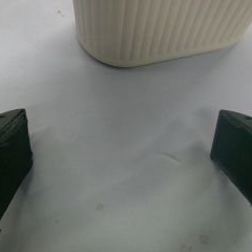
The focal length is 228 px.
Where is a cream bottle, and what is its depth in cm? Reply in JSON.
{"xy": [168, 32], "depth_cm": 10.4}
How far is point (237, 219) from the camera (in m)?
0.091
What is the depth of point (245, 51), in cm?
12.8
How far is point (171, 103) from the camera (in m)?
0.113
